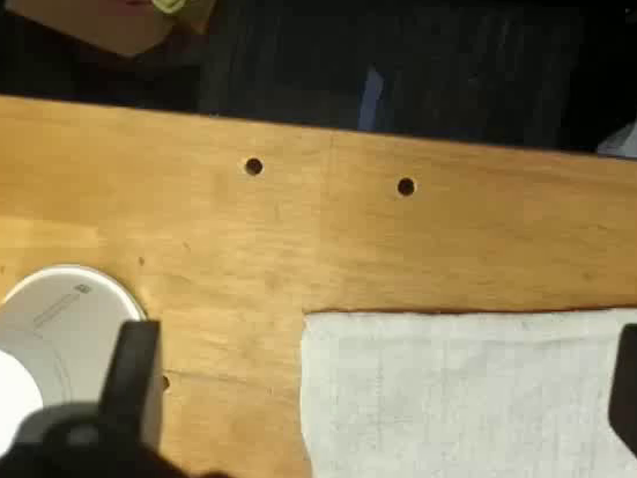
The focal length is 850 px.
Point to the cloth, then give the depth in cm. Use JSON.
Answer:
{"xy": [471, 427], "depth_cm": 46.7}

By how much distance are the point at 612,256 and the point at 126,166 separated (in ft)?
0.854

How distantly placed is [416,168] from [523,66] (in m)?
0.870

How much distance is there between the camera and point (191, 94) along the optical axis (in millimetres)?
1299

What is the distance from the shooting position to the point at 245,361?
0.476 meters

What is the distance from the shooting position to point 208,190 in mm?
464

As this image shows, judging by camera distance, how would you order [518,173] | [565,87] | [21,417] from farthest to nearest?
[565,87]
[518,173]
[21,417]

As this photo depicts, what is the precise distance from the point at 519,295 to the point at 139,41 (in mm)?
851

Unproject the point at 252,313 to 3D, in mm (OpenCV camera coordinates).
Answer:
(-37, 41, 472)

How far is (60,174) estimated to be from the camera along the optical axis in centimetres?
47.1

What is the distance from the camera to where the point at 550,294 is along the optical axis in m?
0.454

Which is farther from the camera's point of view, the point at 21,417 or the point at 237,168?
the point at 237,168

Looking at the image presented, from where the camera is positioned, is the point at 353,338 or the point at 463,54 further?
the point at 463,54

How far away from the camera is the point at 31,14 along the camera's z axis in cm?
116.7

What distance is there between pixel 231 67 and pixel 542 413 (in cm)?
93.7

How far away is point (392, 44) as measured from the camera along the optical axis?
1275 millimetres

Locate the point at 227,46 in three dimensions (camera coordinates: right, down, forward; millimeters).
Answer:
(-141, -294, 1287)

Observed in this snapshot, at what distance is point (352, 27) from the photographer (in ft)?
4.181
